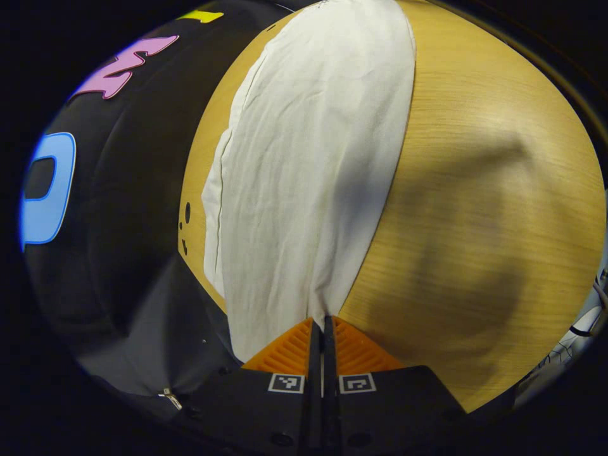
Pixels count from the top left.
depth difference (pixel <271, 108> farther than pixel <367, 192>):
0.065 m
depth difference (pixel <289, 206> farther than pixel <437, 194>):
0.073 m
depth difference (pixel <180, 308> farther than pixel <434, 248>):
0.375 m
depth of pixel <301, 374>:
0.071 m
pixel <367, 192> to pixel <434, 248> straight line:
0.052 m
